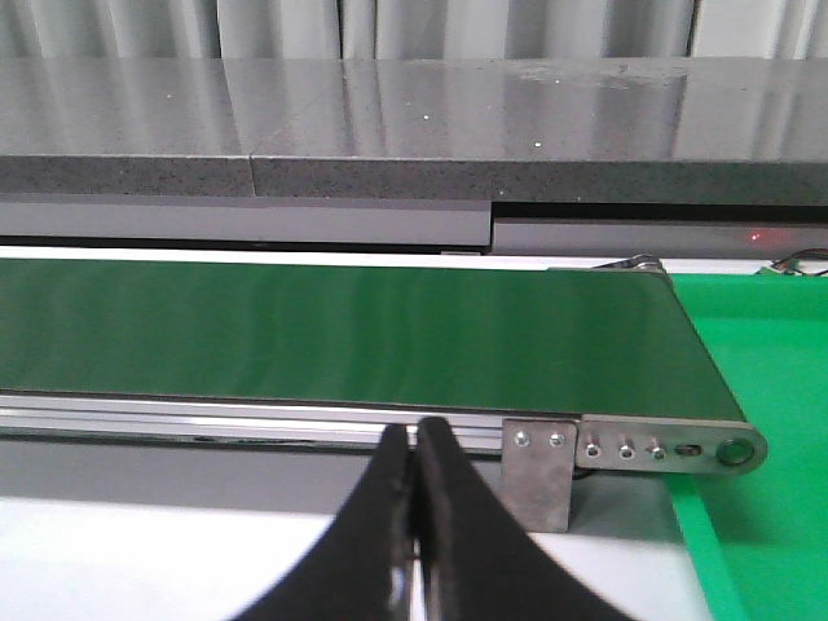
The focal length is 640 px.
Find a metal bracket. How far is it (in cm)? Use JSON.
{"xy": [538, 446], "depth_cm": 29.6}
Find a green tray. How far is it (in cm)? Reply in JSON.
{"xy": [757, 544], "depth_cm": 30.7}
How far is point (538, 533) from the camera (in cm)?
32.0
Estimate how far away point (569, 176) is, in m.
0.557
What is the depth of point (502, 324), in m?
0.362
